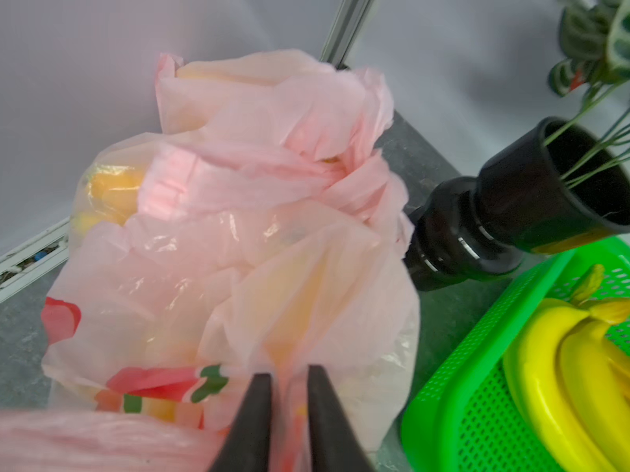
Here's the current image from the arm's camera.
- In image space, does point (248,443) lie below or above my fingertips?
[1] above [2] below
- 2
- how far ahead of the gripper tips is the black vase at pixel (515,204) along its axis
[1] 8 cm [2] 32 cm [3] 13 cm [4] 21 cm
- 3
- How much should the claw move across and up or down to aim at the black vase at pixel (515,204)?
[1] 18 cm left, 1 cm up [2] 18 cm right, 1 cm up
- 2
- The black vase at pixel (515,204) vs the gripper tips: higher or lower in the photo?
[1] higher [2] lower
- 1
